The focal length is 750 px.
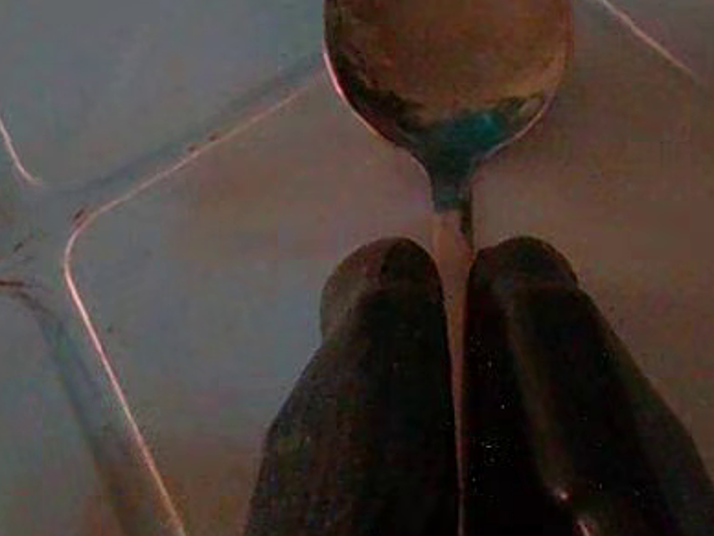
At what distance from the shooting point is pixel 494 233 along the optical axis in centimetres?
11.7

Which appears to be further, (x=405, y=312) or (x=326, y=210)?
(x=326, y=210)

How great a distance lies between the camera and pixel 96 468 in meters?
0.100

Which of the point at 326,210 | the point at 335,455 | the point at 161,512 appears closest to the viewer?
the point at 335,455

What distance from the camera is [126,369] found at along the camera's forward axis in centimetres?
10.6

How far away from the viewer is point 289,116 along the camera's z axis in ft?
0.415

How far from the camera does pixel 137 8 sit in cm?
13.9

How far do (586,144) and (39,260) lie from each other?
9.0cm

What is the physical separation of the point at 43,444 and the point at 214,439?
0.90 inches

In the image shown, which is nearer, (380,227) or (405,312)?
(405,312)

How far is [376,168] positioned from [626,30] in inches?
2.31

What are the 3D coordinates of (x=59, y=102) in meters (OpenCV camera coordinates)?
(-0.051, -0.029, 0.128)

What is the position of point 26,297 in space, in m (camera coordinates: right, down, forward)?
(-0.048, 0.004, 0.112)

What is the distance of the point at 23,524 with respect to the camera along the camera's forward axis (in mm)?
97

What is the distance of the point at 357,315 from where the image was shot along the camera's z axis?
7.8 centimetres

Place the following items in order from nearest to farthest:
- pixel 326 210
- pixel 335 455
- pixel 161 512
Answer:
pixel 335 455 < pixel 161 512 < pixel 326 210

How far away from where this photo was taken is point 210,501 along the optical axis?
9.7cm

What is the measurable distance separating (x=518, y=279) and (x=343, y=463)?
1.23 inches

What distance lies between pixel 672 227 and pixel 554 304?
53mm

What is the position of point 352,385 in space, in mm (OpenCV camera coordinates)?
(0, 11, 69)

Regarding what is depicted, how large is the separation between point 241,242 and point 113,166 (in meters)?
0.026

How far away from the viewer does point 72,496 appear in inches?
3.88

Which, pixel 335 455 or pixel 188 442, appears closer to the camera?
pixel 335 455
